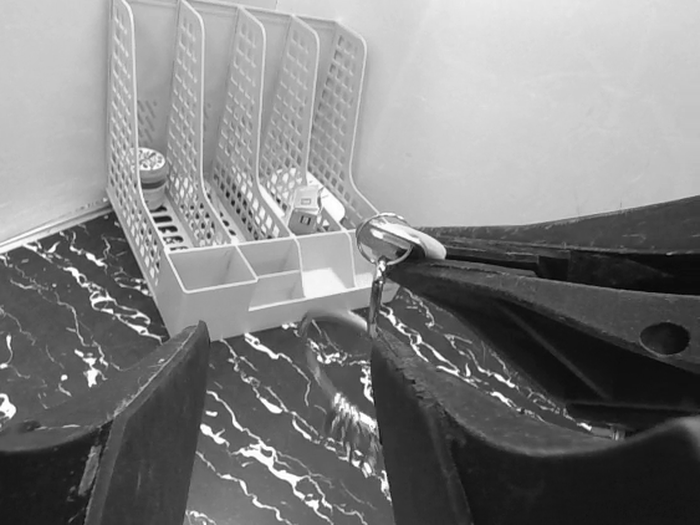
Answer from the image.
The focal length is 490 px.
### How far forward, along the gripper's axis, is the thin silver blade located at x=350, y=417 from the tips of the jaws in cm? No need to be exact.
roughly 14 centimeters

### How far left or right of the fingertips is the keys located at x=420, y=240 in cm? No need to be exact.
4 centimeters right

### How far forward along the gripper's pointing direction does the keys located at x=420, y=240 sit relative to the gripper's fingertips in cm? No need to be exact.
roughly 3 centimeters

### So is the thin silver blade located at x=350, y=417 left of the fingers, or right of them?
right

